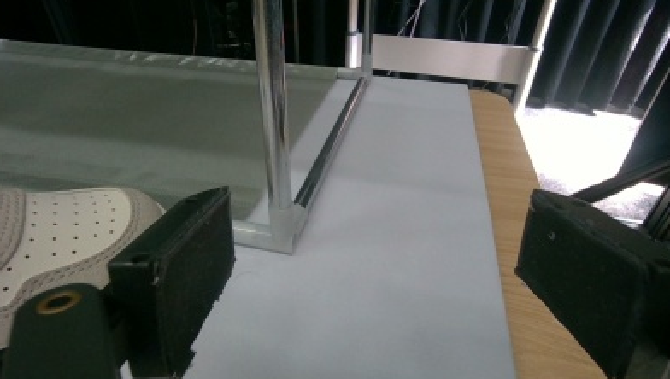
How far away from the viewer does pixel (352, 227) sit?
Roughly 19.8 centimeters from the viewpoint.
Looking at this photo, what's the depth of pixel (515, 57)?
Maybe 150.4 centimeters.
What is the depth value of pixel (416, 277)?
17.0 centimeters from the camera.
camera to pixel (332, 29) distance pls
180.4 centimeters, roughly.
